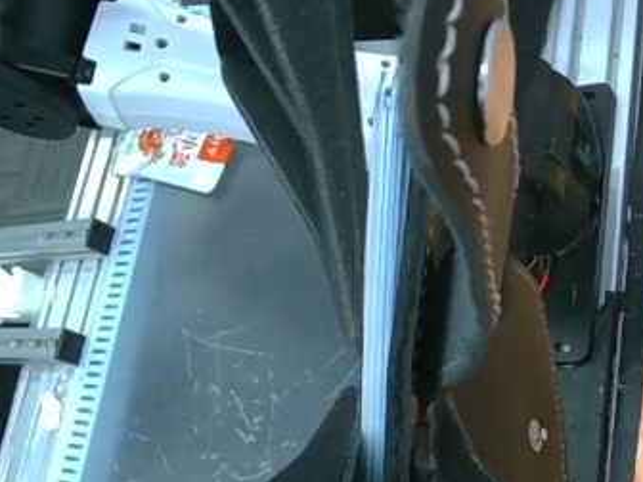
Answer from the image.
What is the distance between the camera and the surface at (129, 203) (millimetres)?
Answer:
Estimated at 831 millimetres.
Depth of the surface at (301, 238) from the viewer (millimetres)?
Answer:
The camera is 684 millimetres from the surface at (301, 238).
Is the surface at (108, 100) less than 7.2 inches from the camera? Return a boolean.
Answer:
False
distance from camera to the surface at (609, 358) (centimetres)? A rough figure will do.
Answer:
49 centimetres.
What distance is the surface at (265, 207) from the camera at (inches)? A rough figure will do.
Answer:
Approximately 28 inches.
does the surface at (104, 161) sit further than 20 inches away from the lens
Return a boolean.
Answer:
True
